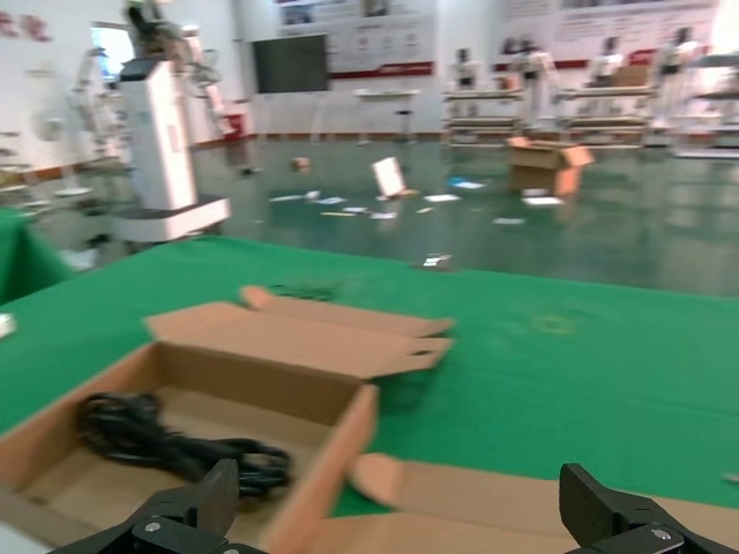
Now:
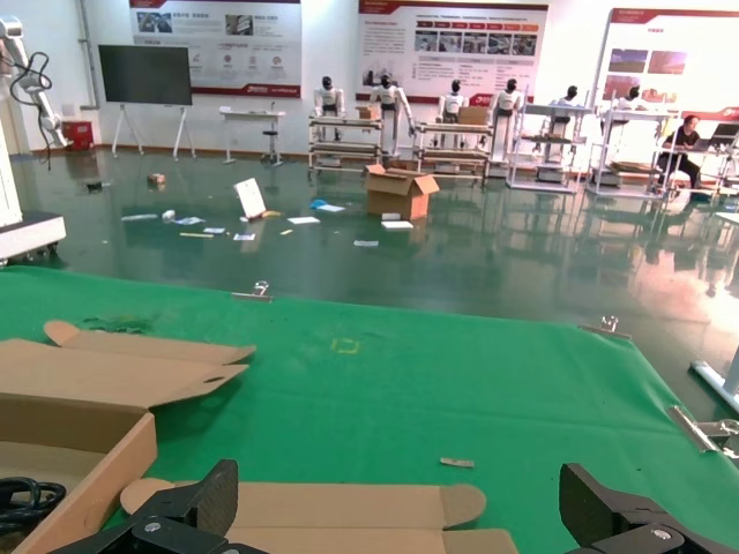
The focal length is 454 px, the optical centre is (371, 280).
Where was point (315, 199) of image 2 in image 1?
[451, 176]
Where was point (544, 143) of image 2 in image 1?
[724, 101]
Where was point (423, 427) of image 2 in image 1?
[686, 429]
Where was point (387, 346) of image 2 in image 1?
[603, 327]
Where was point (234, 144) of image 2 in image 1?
[369, 126]
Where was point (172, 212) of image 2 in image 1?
[316, 193]
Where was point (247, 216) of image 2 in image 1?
[386, 195]
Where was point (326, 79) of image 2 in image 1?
[462, 51]
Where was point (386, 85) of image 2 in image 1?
[527, 52]
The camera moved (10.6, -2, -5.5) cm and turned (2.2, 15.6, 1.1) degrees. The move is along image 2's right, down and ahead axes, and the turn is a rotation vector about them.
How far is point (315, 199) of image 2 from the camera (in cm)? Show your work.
In image 1: (451, 176)
Lens distortion: small
Corrected for the turn = (451, 176) rotated by (-2.2, -15.6, -1.1) degrees = (324, 195)
Shift in x = 324 − 315 = 9 px, too small to triangulate
Depth ≈ 480.1 cm
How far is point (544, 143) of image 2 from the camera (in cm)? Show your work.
In image 1: (724, 101)
Lens distortion: small
Corrected for the turn = (724, 101) rotated by (-2.2, -15.6, -1.1) degrees = (551, 141)
Shift in x = 551 − 544 = 7 px, too small to triangulate
Depth ≈ 550.7 cm
